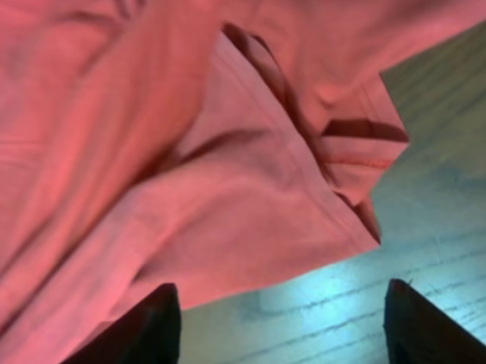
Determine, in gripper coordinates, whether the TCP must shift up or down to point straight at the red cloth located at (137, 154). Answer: In gripper coordinates, the vertical direction toward the red cloth located at (137, 154) is down.
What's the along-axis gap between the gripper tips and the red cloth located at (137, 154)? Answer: The gripper's remaining advance to be level with the red cloth located at (137, 154) is 18.4 cm.
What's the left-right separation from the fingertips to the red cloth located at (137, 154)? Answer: The TCP must translate sideways to align with the red cloth located at (137, 154), by 10.2 cm to the left.
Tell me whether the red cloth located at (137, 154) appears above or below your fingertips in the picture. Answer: The red cloth located at (137, 154) appears above the fingertips in the picture.
